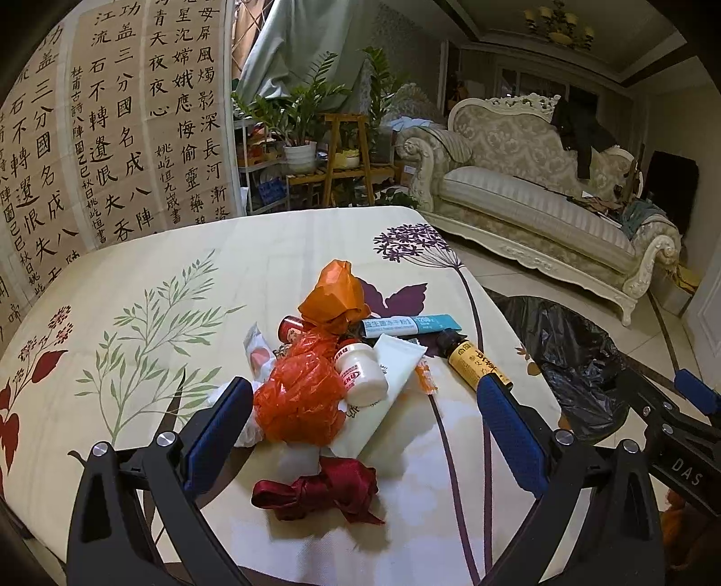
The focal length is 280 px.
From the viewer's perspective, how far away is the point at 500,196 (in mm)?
1290

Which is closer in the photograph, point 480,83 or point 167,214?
point 167,214

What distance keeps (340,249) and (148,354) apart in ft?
0.83

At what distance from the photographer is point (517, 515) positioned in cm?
11.4

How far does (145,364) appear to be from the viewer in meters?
0.19

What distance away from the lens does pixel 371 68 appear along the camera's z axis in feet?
3.07

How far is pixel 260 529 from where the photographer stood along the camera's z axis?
11.1 cm

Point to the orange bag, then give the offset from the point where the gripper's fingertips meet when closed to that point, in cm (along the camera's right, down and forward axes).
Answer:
[300, 399], offset (-3.1, 1.3, -0.3)

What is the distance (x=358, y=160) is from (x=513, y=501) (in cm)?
134.4

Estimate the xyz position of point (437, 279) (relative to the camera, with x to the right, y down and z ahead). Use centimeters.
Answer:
(8.2, -2.6, 29.8)

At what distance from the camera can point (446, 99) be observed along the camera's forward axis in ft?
12.05

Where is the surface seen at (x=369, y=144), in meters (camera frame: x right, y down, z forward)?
(0.026, -0.763, 1.180)

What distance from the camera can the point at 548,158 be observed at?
1443mm

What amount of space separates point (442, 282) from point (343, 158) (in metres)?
1.09

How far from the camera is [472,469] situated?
0.14 meters

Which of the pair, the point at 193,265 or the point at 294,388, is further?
the point at 193,265

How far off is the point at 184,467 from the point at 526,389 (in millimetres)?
226

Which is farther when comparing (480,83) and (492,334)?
(480,83)
